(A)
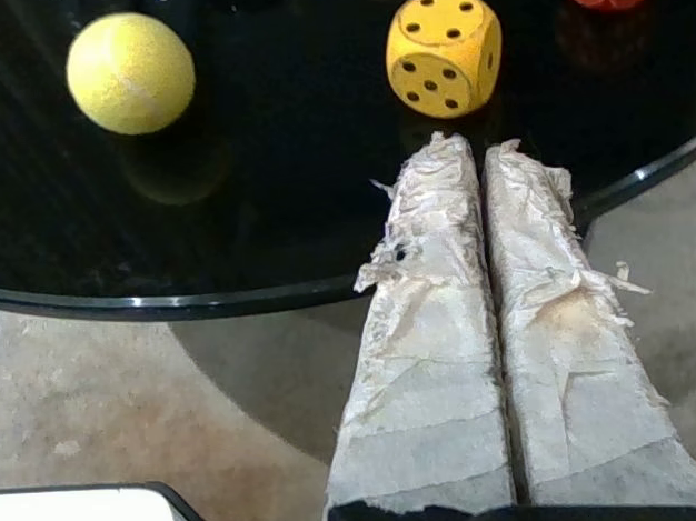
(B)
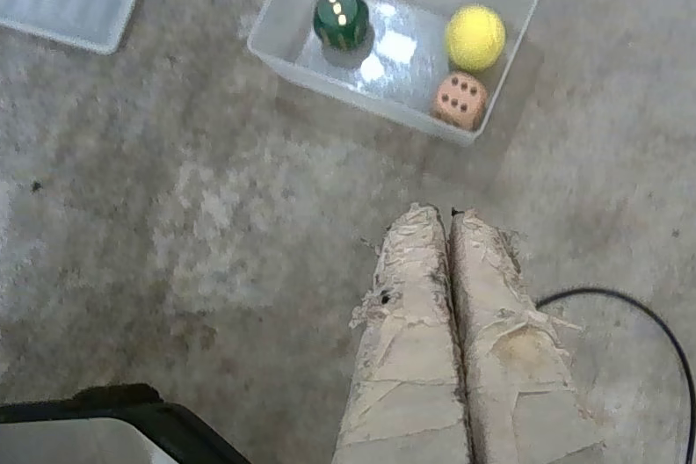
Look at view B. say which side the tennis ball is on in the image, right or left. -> Right
